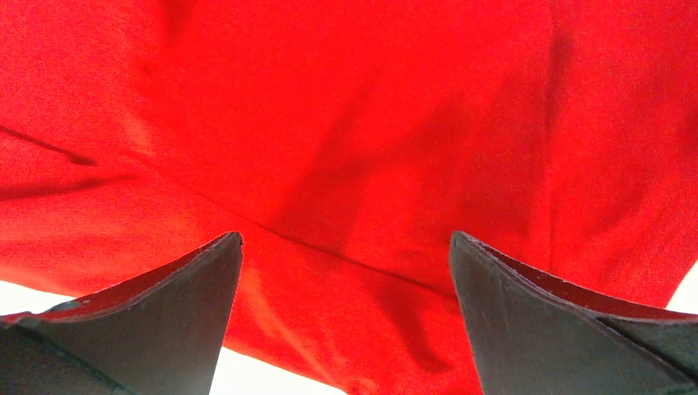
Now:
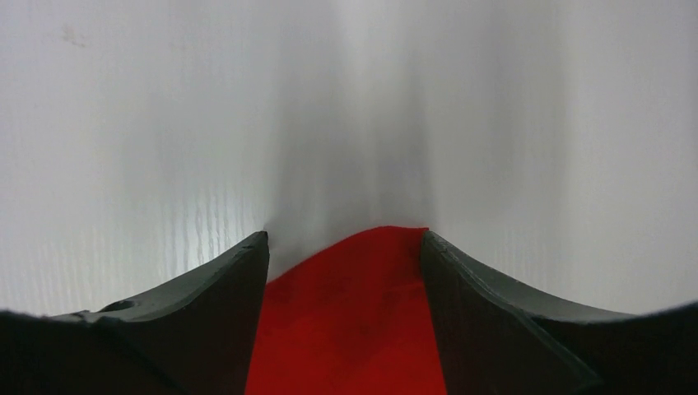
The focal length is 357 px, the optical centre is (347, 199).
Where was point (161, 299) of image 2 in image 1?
on the gripper
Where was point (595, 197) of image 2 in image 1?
out of view
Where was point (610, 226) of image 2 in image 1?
out of view
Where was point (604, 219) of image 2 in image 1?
out of view
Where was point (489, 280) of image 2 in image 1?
on the gripper
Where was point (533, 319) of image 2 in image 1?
on the gripper
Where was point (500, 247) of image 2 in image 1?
out of view
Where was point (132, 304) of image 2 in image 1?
on the gripper
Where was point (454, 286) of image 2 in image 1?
on the gripper
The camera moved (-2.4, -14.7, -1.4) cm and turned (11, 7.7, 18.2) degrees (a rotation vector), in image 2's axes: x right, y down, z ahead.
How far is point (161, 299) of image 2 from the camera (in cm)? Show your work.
In image 1: it moves with the camera, so can't triangulate
Depth ≈ 7.9 cm
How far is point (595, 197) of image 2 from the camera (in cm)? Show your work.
In image 1: out of view, so can't triangulate
Depth ≈ 15.7 cm
